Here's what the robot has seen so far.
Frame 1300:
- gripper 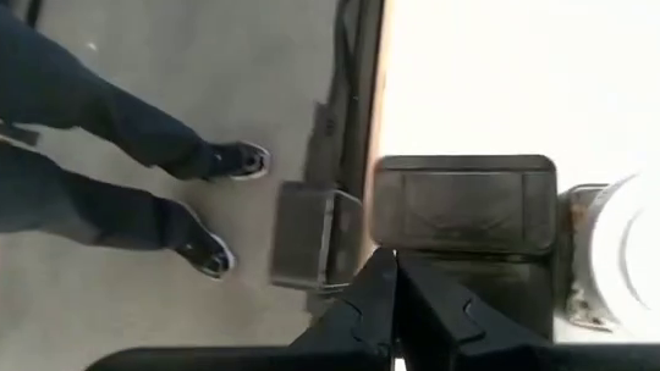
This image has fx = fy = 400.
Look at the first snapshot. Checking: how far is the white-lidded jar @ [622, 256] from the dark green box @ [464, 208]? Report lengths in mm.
41 mm
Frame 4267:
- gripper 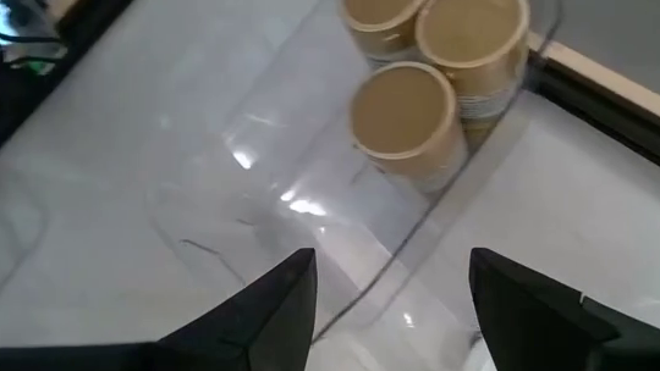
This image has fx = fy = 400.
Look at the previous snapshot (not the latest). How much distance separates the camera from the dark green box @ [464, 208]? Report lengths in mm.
111 mm
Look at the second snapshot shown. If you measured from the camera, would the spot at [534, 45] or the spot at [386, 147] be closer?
the spot at [386, 147]
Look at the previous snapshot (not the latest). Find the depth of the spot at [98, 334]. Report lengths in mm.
1246 mm
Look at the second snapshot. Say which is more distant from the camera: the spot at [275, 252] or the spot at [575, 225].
the spot at [275, 252]
